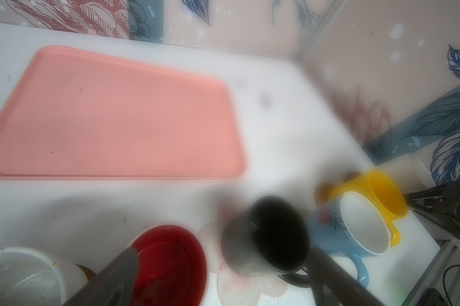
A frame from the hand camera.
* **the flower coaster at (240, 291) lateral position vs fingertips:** 0.029 meters to the right
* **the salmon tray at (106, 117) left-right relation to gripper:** Left
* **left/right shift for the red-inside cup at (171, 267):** 0.061 meters to the left
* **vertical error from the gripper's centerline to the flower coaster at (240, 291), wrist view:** 0.187 meters down
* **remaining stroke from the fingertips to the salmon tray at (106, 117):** 0.250 meters
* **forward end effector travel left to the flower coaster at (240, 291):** 0.080 meters
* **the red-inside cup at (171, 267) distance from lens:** 0.227 meters
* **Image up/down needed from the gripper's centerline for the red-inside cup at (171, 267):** Down
